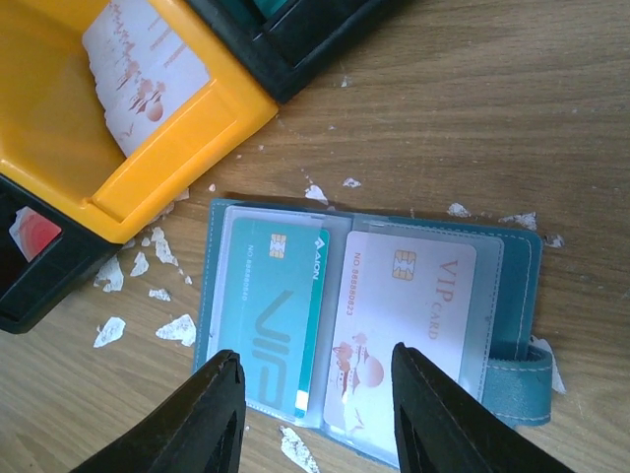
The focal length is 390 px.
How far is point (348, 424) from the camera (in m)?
0.161
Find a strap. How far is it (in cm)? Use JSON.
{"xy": [517, 393], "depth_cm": 13.0}
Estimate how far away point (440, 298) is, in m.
0.146
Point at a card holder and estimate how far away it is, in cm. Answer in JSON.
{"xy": [390, 270], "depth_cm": 15.6}
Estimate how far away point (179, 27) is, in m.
0.155
